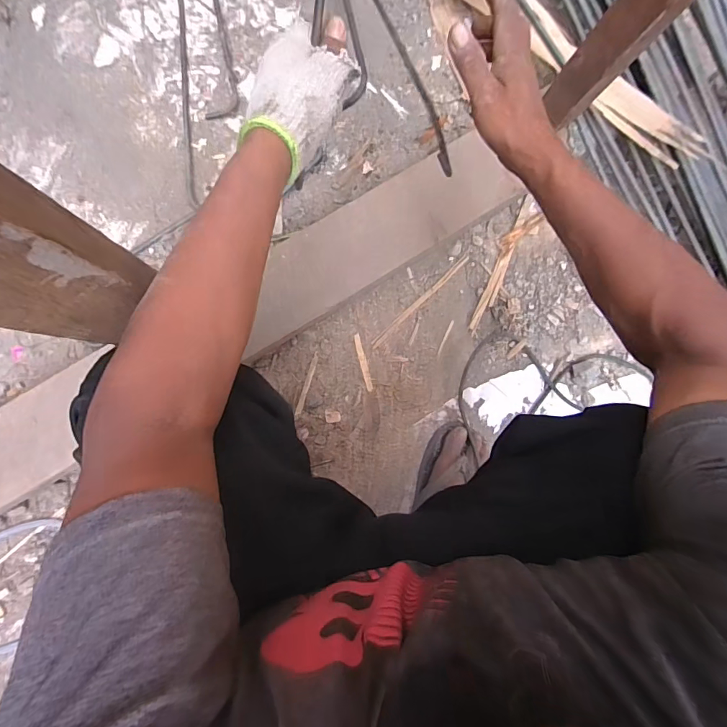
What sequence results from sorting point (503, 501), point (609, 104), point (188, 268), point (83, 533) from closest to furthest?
point (83, 533), point (188, 268), point (503, 501), point (609, 104)

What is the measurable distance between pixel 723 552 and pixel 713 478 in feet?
0.169

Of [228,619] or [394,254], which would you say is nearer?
[228,619]

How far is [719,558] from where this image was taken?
206 mm

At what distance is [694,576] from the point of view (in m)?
0.208

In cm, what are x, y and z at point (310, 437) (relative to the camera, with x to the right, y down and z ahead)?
(-8.3, 11.5, 66.1)

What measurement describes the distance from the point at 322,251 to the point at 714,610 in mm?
538

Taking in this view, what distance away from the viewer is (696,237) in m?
0.641

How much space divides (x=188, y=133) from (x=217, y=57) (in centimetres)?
12.7

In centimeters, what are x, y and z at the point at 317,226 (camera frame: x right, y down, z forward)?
(-6.6, -19.5, 60.2)

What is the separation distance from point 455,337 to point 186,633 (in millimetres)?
577

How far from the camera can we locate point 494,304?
27.18 inches

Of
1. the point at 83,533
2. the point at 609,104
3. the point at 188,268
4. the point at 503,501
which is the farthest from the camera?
the point at 609,104

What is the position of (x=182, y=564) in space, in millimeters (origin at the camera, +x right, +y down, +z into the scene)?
(-87, 97, 204)

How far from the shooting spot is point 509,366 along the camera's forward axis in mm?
692

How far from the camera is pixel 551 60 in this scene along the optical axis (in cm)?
62.8

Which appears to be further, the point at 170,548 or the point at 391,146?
the point at 391,146

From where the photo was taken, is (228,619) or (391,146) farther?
(391,146)

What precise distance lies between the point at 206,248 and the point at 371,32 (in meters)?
0.584

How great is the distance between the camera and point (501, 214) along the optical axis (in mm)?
696

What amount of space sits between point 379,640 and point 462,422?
44.1 cm

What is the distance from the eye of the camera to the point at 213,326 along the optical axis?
0.278 meters

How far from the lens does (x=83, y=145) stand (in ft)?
2.069
